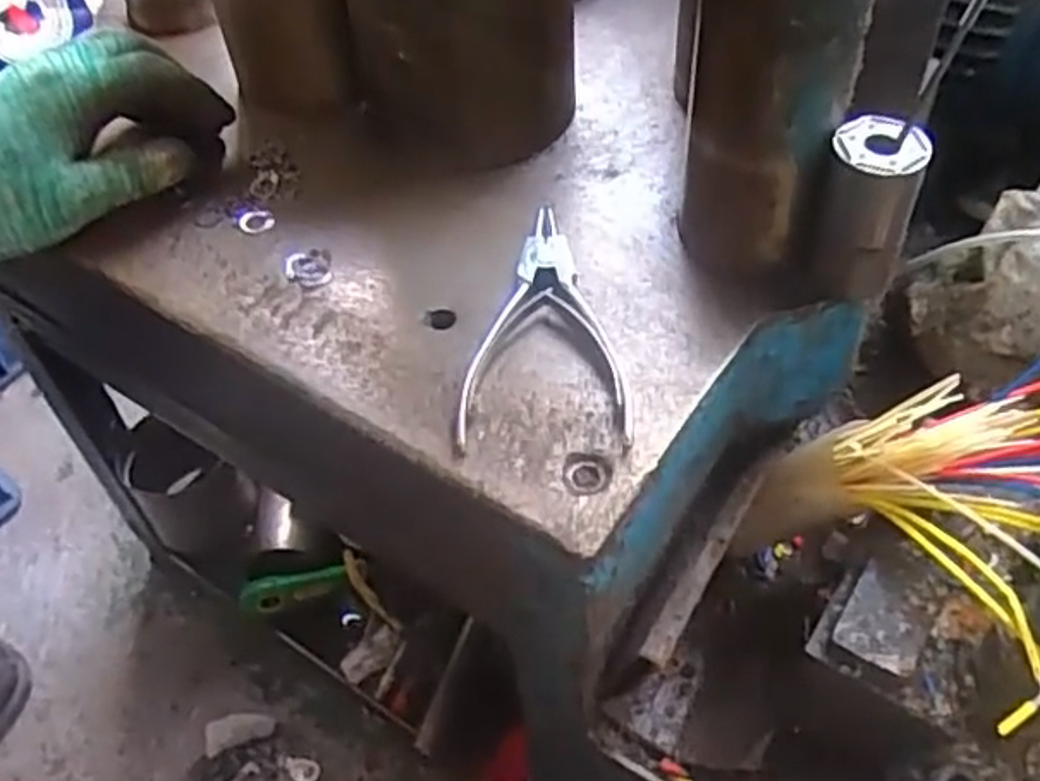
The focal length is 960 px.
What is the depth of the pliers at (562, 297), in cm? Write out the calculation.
Opposite edges: (548, 206), (458, 456)
True size parallel to the image plane ≈ 11.6 cm
Size in the image = √((548 - 458)² + (456 - 206)²) = 266 px
Distance = focal length × true size / size in the image = 960 × 11.6 / 266 = 41.9 cm
